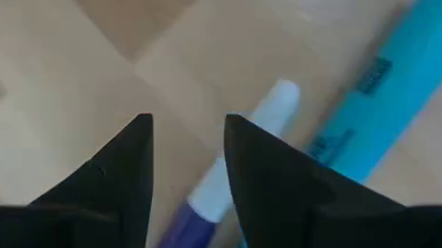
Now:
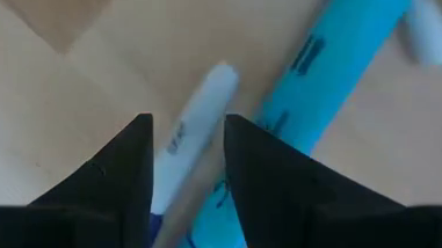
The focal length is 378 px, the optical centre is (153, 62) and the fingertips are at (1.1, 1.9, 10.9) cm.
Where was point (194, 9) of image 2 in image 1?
[261, 28]
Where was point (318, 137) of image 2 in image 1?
[378, 159]
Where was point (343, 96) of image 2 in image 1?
[407, 120]
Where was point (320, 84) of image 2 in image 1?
[384, 105]
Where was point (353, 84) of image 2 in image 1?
[418, 108]
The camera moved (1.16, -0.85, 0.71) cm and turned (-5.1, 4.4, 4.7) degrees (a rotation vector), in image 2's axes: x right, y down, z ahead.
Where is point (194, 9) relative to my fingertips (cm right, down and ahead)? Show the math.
Same point in image 1: (261, 28)
Lens distortion: small
With the camera's turn undone = (261, 28) rotated by (5.1, -4.4, -4.7) degrees = (227, -13)
Disparity in x = 227 - 194 = 33 px
Pixels from centre = 227 - 153 = 74 px
Depth = (focal length × move right - pixels from centre × move ahead) / disparity = (378 × 1.16 - 74 × 0.71) / 33 = (438.48 - 52.54) / 33 = 385.94 / 33 = 11.7 cm
Right of the camera = (x - centre x) × depth / focal length = (194 - 153) × 11.7 / 378 = 1.3 cm
Down from the camera = (y - centre y) × depth / focal length = (9 - 62) × 11.7 / 378 = -1.6 cm
From the fingertips = (right, down, depth) - fingertips = (1.3, -1.6, 11.7) - (1.1, 1.9, 10.9) = (0.2, -3.5, 0.8) cm
Between the fingers? no
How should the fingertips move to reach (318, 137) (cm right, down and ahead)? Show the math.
Same point in image 1: (378, 159)
Lens distortion: small
With the camera's turn undone = (378, 159) rotated by (5.1, -4.4, -4.7) degrees = (342, 104)
Disparity in y = 104 - 137 = -33 px
Pixels from centre = 104 - 62 = 42 px
Depth = (focal length × move down - pixels from centre × move ahead) / disparity = (378 × (-0.85) - 42 × 0.71) / (-33) = (-321.3 - 29.82) / (-33) = -351.12 / (-33) = 10.6 cm
Right of the camera = (x - centre x) × depth / focal length = (318 - 153) × 10.6 / 378 = 4.6 cm
Down from the camera = (y - centre y) × depth / focal length = (137 - 62) × 10.6 / 378 = 2.1 cm
From the fingertips = (right, down, depth) - fingertips = (4.6, 2.1, 10.6) - (1.1, 1.9, 10.9) = (3.5, 0.2, -0.3) cm
Between the fingers? maybe
